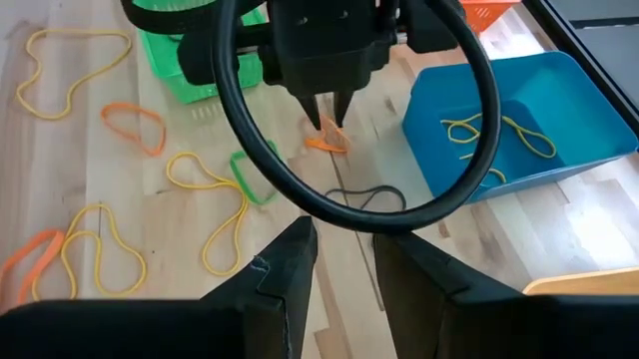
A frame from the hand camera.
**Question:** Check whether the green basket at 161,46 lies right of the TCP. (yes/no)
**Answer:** no

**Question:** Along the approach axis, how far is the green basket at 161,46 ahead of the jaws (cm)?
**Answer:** 28.7 cm in the pointing direction.

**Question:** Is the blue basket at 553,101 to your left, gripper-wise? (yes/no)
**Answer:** no

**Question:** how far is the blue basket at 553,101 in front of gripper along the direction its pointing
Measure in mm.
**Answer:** Roughly 268 mm.

